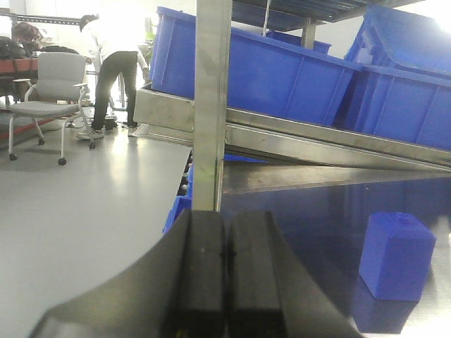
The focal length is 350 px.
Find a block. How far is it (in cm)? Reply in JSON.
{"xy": [396, 255], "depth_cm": 31.1}
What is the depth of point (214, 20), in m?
0.615
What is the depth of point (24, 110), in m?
2.356
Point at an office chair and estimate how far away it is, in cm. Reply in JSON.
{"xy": [53, 92], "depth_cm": 272.1}
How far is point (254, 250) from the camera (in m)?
0.089
